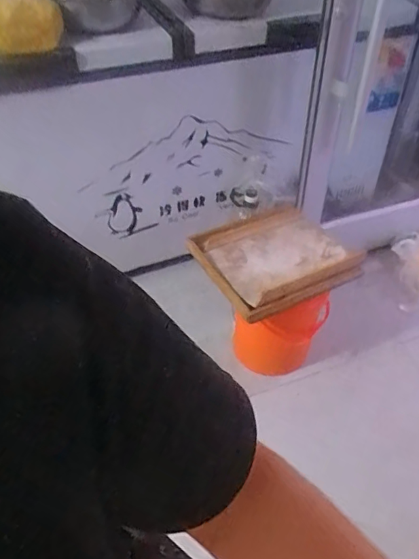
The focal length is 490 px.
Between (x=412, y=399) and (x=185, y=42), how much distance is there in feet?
3.868

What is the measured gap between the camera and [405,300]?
1.649 meters

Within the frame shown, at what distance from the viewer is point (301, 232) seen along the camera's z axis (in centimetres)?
136.2

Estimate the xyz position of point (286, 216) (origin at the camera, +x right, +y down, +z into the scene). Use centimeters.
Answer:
(22.3, -18.2, 141.9)

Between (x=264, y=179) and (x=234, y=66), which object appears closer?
(x=234, y=66)

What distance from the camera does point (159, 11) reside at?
126.9cm

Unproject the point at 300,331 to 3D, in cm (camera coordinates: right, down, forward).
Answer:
(25.3, 14.4, 134.3)

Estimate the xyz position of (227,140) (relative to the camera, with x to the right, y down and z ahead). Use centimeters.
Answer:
(5.6, -40.6, 146.7)

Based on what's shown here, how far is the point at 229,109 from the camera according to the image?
1393mm

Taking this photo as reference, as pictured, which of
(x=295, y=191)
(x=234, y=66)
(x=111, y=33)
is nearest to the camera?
(x=111, y=33)

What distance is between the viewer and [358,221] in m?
1.852

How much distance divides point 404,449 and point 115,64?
1239 mm

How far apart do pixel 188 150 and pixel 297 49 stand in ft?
1.298

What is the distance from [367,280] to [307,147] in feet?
1.770

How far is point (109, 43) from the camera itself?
45.62 inches

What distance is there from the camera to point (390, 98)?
5.267ft

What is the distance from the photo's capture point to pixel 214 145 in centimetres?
145.9

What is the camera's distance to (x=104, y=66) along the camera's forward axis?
1161 mm

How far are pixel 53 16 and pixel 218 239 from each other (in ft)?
2.067

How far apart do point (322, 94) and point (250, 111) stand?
0.219 m

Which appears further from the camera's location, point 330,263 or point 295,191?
point 295,191

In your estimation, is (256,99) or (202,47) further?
(256,99)

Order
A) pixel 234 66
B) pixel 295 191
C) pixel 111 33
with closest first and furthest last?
pixel 111 33 → pixel 234 66 → pixel 295 191
